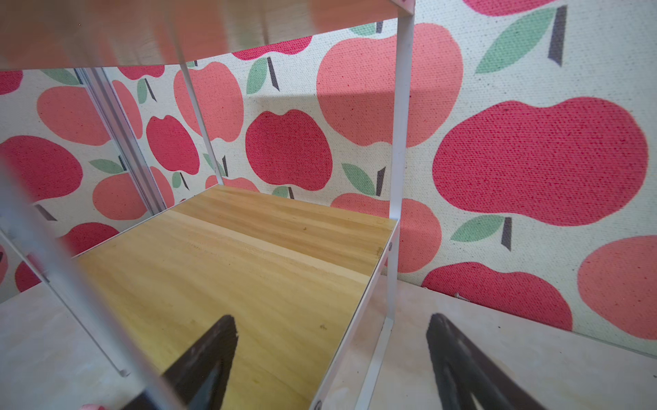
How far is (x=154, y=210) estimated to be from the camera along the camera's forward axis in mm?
685

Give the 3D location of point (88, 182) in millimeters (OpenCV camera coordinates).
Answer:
(-597, -27, 563)

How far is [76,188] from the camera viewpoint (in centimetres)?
54.6

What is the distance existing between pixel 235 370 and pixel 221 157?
0.439 m

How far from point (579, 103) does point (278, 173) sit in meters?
0.406

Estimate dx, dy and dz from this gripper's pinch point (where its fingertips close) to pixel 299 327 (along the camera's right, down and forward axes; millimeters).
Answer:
(-20, 30, 54)

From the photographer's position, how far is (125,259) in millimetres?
225

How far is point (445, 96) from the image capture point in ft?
0.889

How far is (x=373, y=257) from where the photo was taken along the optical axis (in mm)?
197

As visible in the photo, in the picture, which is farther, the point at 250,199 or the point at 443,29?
the point at 250,199

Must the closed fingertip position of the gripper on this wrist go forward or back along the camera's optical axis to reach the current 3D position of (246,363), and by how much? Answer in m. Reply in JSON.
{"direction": "forward", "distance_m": 0.039}

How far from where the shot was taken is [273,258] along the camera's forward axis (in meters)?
0.209

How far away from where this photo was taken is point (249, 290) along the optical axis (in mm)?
179

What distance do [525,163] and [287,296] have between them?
28.7cm

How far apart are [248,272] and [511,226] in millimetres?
314

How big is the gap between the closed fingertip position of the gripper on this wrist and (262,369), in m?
0.066

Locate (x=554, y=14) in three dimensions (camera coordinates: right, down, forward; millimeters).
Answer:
(203, -154, 208)

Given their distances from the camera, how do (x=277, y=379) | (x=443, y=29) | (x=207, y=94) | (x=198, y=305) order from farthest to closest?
(x=207, y=94), (x=443, y=29), (x=198, y=305), (x=277, y=379)

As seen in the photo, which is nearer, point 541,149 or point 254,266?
point 254,266

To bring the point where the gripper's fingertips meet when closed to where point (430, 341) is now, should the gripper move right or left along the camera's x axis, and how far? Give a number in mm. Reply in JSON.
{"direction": "right", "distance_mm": 41}

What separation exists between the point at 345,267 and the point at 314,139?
23.4 cm

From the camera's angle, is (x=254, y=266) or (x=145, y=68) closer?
(x=254, y=266)

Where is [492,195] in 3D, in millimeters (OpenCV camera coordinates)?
(202, 0, 288)

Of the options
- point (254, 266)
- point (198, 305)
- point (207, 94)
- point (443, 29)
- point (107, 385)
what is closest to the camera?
point (198, 305)

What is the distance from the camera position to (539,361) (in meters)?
0.258

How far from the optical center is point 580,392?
9.13 inches

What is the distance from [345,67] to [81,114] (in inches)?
25.57
